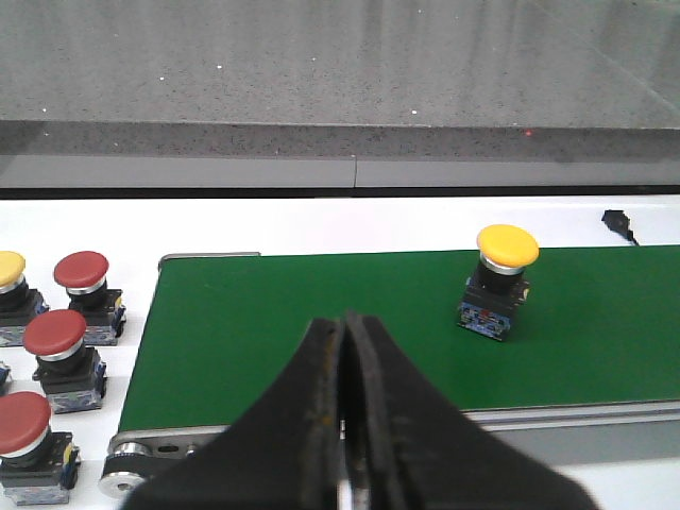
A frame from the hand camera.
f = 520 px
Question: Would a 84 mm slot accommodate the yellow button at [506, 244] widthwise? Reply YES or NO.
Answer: YES.

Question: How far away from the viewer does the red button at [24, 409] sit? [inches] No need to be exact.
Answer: 12

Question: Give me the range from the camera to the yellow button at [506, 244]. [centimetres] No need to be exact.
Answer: 33

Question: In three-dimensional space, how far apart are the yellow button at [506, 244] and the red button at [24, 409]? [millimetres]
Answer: 300

